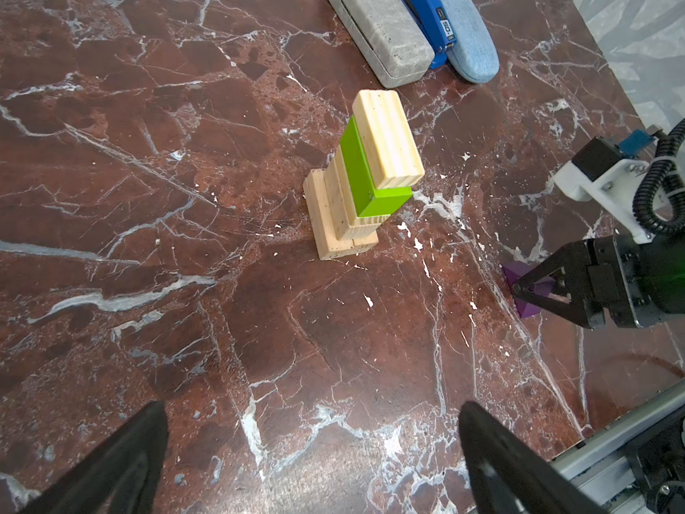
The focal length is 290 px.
the tower seen at (x=365, y=178) distance from viewpoint: 194 mm
camera-to-surface at (x=522, y=203) distance: 386 mm
depth difference (the surface at (x=627, y=130) farther than the surface at (x=385, y=258)): 222 mm
greater camera distance (the surface at (x=58, y=166), the surface at (x=355, y=90)): the surface at (x=355, y=90)
distance camera to the surface at (x=71, y=116): 230 mm
distance camera to the surface at (x=238, y=124): 283 mm
